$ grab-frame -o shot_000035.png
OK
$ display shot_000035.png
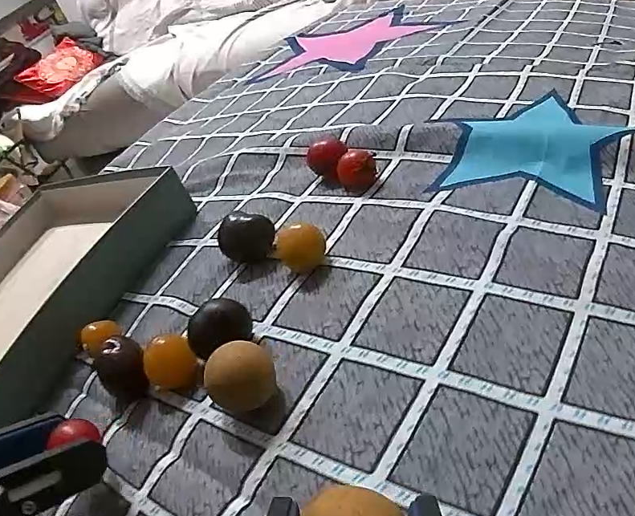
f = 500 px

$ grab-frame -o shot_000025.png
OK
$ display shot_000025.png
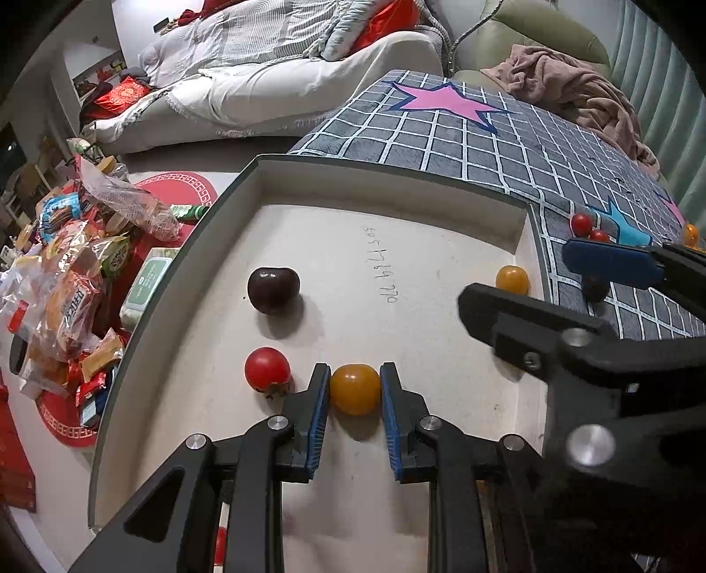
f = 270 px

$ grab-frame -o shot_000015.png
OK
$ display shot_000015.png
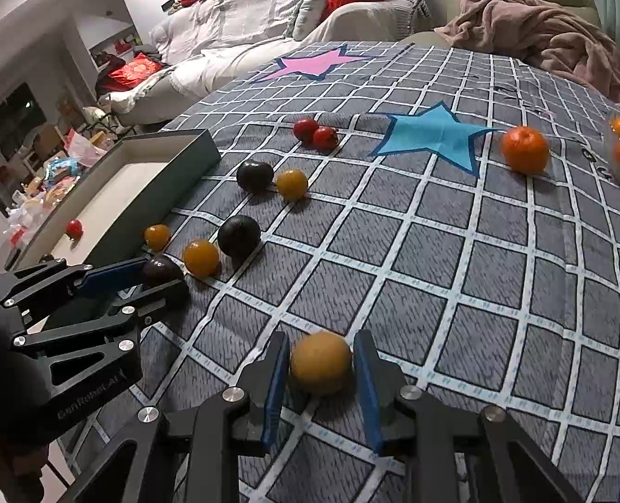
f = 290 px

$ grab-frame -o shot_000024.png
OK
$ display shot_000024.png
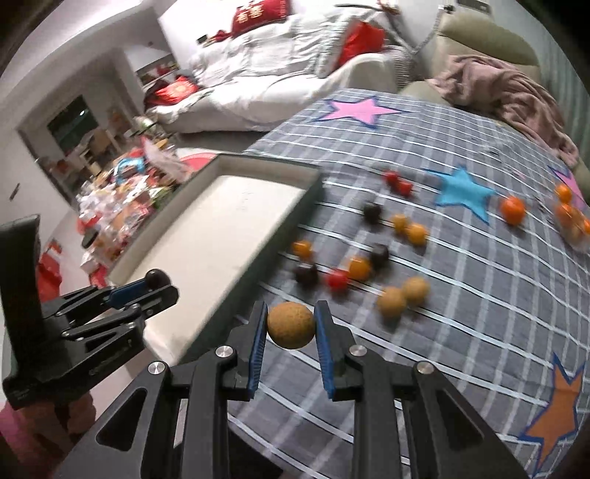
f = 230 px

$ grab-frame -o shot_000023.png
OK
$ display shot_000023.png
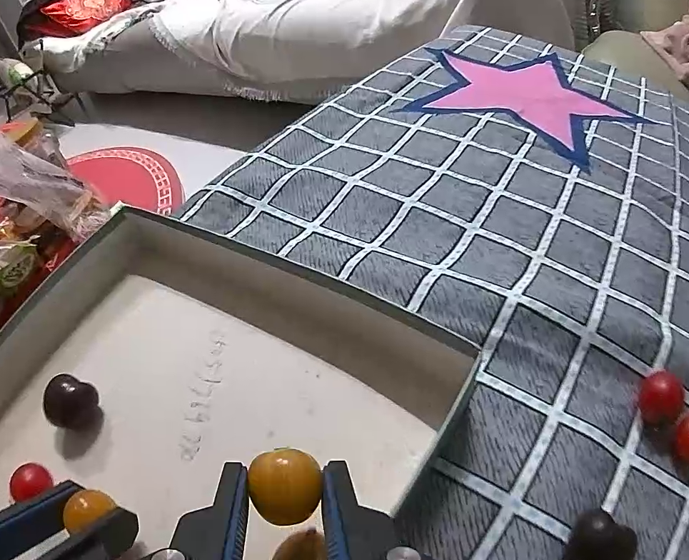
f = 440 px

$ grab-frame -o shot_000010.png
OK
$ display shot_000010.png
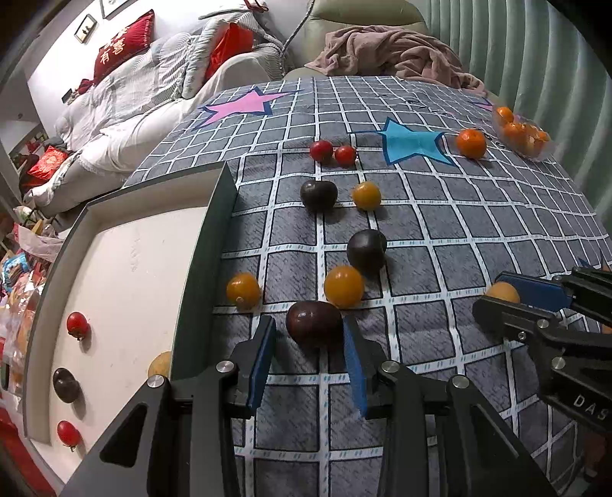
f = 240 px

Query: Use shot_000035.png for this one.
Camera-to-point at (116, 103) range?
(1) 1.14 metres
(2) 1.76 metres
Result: 2
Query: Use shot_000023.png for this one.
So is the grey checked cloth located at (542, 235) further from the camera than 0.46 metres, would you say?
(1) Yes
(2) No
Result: 2
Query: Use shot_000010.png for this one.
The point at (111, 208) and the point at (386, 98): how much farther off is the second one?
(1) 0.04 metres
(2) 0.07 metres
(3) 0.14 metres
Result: 3
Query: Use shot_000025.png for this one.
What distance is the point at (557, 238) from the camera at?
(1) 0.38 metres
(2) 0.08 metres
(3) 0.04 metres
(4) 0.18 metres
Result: 4
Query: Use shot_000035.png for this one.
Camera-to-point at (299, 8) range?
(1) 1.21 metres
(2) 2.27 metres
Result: 1
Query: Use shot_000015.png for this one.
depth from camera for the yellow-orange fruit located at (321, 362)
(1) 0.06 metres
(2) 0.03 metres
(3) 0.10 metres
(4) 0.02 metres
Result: 3
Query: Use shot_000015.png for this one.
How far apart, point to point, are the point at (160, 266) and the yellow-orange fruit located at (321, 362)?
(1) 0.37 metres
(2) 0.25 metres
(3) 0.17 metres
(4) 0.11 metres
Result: 4
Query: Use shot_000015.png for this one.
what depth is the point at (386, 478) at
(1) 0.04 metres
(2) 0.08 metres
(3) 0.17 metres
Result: 2
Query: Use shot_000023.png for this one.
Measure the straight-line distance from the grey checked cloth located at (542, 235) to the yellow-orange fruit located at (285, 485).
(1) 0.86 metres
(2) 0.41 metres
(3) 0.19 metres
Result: 3
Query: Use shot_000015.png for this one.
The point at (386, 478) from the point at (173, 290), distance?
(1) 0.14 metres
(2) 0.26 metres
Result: 1
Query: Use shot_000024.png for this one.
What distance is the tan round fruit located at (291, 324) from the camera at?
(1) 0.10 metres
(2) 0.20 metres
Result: 1
